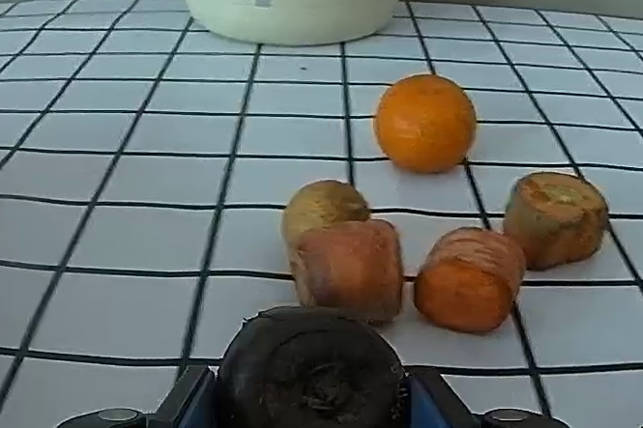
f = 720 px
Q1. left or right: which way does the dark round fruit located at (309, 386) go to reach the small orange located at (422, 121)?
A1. Right.

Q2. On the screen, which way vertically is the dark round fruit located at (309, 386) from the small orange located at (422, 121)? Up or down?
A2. Down.

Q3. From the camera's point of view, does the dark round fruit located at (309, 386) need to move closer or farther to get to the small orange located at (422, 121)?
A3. Farther.

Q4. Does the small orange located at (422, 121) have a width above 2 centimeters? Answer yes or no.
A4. Yes.

